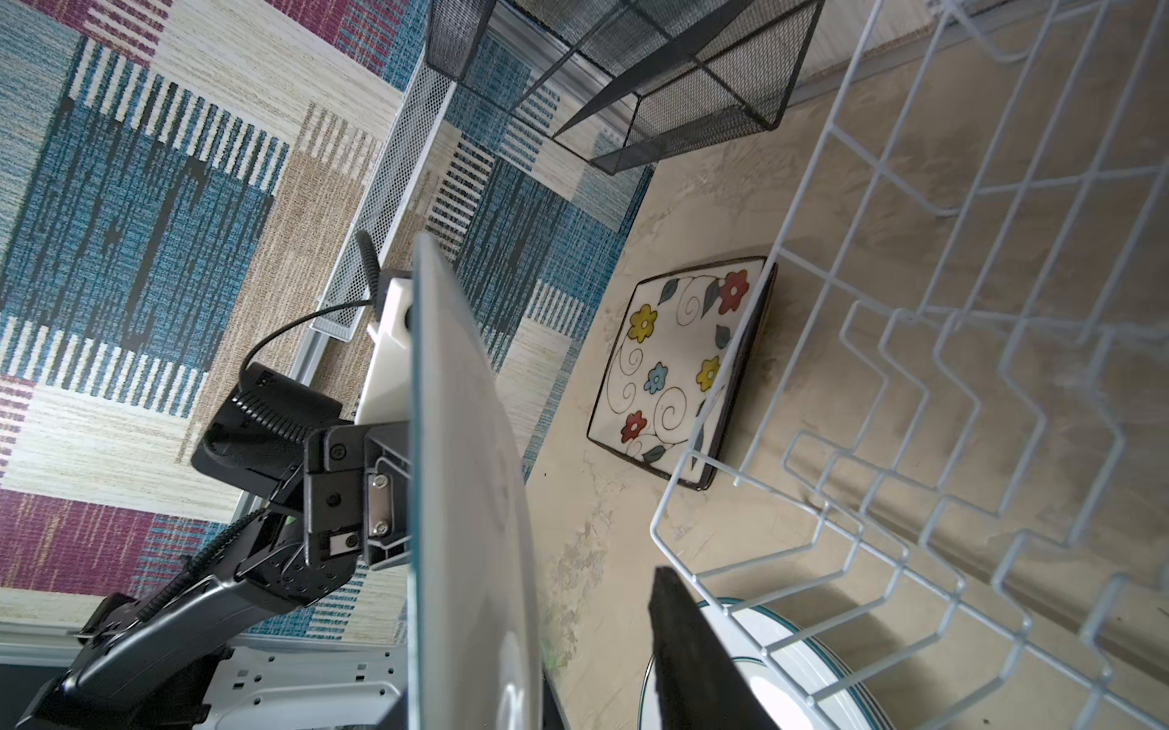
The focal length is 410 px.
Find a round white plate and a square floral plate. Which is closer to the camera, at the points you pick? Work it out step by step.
Round white plate: at (805, 660), depth ~ 26.0 cm
Square floral plate: at (684, 312), depth ~ 46.5 cm
Depths: 26.0 < 46.5
Closer to the camera: round white plate
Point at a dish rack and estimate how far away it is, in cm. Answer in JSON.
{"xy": [956, 315], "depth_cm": 26.6}
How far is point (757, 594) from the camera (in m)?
0.326
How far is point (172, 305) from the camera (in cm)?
55.8
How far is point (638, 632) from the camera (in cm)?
41.5
